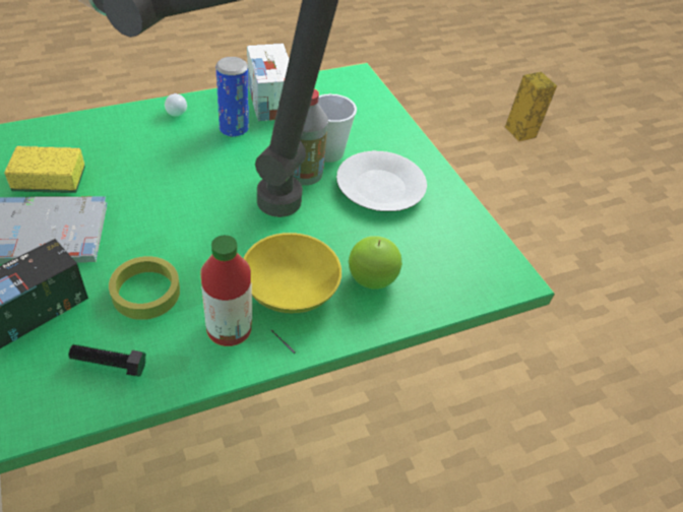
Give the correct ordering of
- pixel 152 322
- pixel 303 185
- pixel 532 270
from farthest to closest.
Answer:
pixel 303 185 > pixel 532 270 > pixel 152 322

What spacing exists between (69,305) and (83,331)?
45 mm

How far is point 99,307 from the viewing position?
838 mm

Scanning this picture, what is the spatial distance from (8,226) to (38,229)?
4.5 cm

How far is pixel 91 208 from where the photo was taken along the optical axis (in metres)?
0.942

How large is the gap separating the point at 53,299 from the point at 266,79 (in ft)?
1.760

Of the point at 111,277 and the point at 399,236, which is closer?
the point at 111,277

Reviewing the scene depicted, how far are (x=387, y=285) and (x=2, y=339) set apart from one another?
51.6 centimetres

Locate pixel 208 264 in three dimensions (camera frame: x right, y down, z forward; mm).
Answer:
(-157, 10, 733)

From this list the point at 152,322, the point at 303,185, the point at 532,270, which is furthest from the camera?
the point at 303,185

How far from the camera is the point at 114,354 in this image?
767 mm

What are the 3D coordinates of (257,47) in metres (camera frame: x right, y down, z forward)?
(-0.158, -0.393, 1.170)

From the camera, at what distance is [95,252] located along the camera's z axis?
0.895 metres

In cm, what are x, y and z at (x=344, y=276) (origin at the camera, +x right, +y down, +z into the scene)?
(0.3, 3.1, 91.9)

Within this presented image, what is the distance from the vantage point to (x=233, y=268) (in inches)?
28.64

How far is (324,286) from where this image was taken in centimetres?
88.9

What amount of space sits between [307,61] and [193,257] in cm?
33.1

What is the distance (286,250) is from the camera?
920 mm

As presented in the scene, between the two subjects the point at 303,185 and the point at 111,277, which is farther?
the point at 303,185

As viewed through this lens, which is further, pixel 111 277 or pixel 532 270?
pixel 532 270

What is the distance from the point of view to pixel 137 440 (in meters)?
1.677

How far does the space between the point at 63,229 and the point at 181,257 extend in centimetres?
18.2

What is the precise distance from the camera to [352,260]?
0.878 meters
